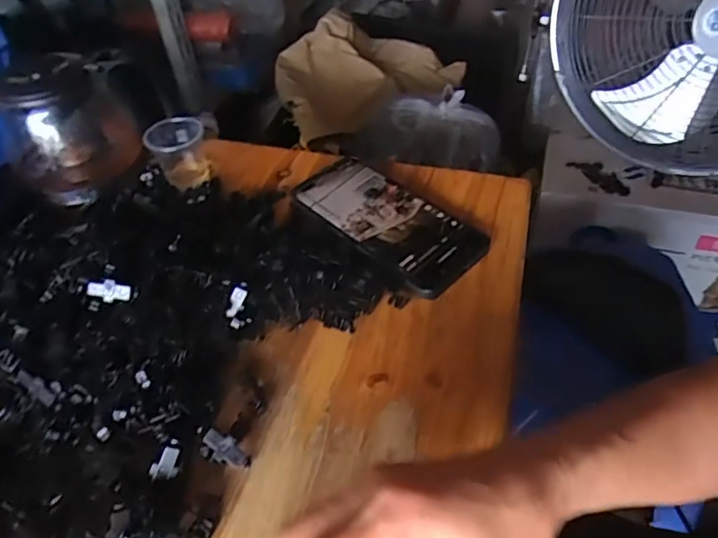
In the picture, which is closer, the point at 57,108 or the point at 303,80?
the point at 57,108

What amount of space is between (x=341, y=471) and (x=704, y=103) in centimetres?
73.0

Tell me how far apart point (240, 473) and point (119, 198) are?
281 mm

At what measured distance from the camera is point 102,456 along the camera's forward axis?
323 millimetres

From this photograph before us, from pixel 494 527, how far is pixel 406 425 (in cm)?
12.8

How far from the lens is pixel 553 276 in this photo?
0.65 meters

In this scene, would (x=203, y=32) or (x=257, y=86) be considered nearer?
(x=203, y=32)

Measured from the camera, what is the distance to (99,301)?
0.37 m

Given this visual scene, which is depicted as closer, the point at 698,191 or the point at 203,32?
the point at 698,191

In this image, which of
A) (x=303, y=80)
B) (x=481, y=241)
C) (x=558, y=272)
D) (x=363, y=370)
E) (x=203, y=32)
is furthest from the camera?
(x=203, y=32)

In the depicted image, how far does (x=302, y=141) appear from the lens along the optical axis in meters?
0.92

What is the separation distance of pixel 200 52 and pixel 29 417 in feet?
3.34

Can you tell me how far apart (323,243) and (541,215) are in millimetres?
515

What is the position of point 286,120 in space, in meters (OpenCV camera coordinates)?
(-0.128, -0.266, 0.979)

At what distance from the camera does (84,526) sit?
306mm

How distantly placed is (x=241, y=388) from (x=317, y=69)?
874 mm

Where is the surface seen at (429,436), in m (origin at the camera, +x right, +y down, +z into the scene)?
(0.043, 0.100, 0.339)

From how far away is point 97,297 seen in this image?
1.207ft

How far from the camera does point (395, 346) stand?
382 millimetres

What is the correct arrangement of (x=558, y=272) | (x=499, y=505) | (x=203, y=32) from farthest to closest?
(x=203, y=32), (x=558, y=272), (x=499, y=505)

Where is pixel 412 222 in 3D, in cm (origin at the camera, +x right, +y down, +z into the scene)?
(4.4, -3.9, 44.6)

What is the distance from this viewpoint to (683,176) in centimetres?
83.4

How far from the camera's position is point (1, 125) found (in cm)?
53.7
